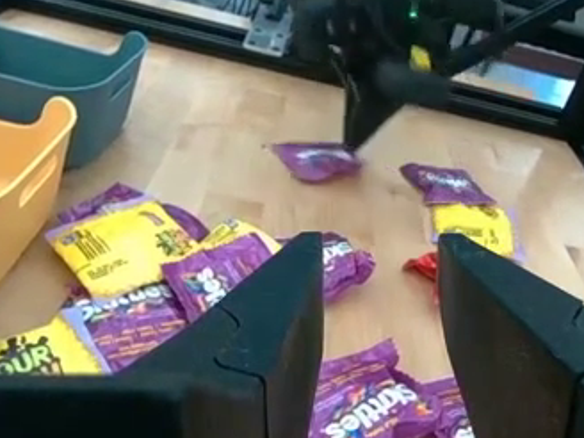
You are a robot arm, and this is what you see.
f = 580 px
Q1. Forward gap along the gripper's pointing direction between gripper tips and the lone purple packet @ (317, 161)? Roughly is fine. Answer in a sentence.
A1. Projected onto the approach axis, the distance from the fingertips to the lone purple packet @ (317, 161) comes to 425 mm.

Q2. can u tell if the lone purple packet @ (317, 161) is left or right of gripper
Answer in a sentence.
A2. Relative to the gripper, the lone purple packet @ (317, 161) is on the left.

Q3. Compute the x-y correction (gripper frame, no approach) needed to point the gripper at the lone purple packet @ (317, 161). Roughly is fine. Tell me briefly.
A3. You'd move 31 mm left and 138 mm down.

